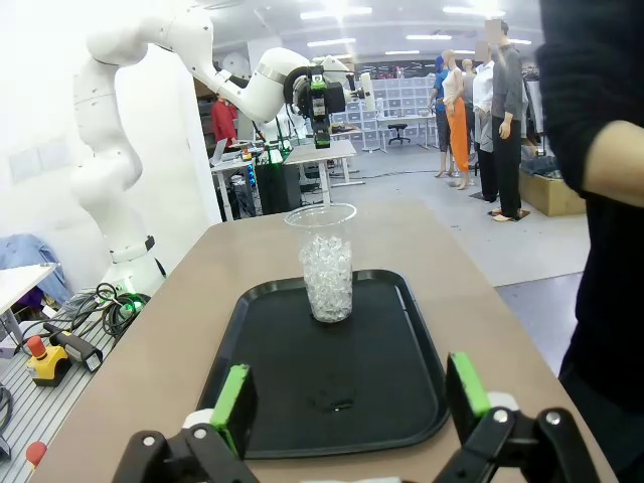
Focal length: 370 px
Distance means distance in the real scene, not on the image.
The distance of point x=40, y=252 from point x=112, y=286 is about 174.2 cm.
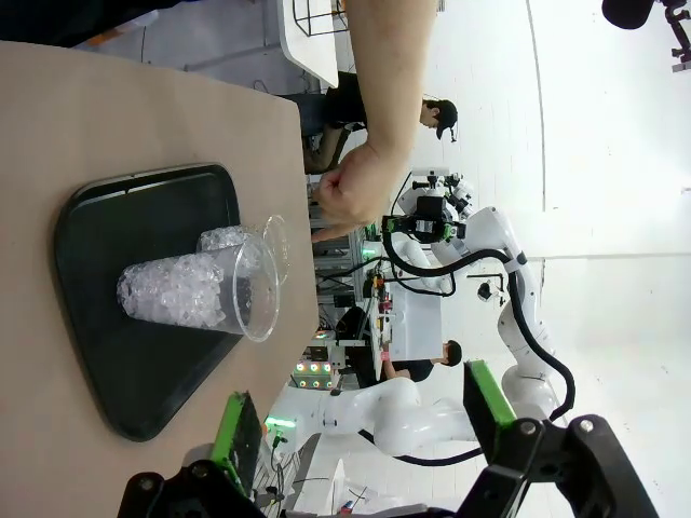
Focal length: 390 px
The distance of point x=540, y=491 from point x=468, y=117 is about 302.7 cm.
